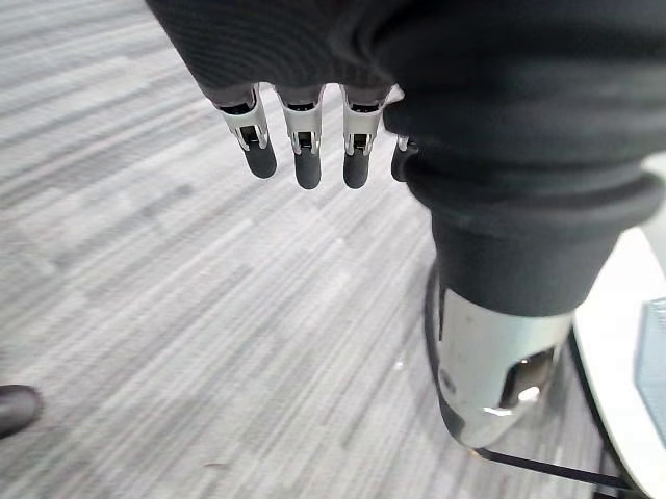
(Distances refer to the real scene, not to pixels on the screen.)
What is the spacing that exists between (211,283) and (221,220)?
0.439 ft

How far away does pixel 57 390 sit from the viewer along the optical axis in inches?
17.67

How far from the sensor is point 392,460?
75.3cm

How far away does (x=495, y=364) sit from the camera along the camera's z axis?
3.00 inches

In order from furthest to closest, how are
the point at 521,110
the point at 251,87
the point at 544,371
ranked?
1. the point at 251,87
2. the point at 544,371
3. the point at 521,110

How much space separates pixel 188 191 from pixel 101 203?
5.72 inches

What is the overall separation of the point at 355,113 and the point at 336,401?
68.4 cm

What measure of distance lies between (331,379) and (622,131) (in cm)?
72.5

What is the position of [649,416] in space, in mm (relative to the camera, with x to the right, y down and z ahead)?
(694, 354, 690)

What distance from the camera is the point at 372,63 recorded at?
2.72 inches

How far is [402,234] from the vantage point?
98.9 centimetres

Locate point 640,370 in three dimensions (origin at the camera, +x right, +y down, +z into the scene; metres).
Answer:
(0.655, 0.244, 0.677)

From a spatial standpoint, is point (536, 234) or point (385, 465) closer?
point (536, 234)

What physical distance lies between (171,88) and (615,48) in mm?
822

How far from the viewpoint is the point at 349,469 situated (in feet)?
2.224

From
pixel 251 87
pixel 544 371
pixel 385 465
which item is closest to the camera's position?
pixel 544 371

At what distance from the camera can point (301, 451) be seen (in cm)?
62.6

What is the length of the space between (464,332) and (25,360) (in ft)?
2.000

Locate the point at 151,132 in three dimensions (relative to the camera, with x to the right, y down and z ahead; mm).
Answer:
(-379, -253, 625)

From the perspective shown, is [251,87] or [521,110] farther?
[251,87]

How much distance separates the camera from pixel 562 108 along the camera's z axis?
0.046 m

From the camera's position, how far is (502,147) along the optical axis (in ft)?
0.168

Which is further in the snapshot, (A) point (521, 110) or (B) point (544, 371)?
(B) point (544, 371)
